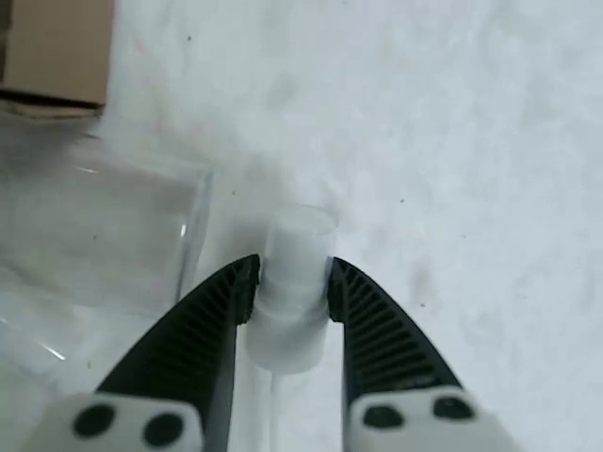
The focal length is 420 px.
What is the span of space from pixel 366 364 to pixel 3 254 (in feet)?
0.388

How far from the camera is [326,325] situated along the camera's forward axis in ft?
0.443

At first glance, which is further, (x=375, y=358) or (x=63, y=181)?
(x=63, y=181)

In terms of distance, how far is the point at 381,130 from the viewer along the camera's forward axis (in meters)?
0.142

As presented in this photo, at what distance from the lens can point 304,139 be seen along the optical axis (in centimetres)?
14.1

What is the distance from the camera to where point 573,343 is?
15.5 cm

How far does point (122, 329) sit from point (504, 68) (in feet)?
0.504

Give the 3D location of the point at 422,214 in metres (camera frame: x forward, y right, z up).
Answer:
(0.148, 0.039, 0.004)

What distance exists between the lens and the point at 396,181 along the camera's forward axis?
146mm

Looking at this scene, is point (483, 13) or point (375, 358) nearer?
point (375, 358)

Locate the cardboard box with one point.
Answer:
(52, 52)

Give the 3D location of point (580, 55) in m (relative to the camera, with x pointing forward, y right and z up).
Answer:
(0.140, 0.089, 0.056)

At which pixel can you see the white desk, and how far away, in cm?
[471, 141], 14.4 cm

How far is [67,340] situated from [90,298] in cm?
1.8

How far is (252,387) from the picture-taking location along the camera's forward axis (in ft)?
0.507

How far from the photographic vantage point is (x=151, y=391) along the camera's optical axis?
0.278 ft

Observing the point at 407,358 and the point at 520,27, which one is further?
the point at 520,27

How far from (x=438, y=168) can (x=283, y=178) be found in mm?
53

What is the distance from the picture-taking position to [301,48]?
0.445ft
